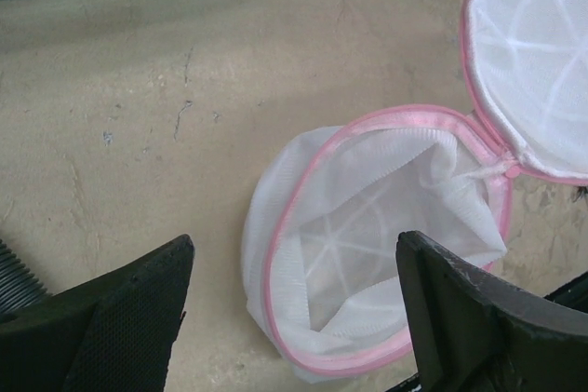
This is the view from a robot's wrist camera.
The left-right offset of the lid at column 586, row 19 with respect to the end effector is one hundred sixty-one millimetres right.
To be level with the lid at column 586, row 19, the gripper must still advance one hundred thirty-eight millimetres.
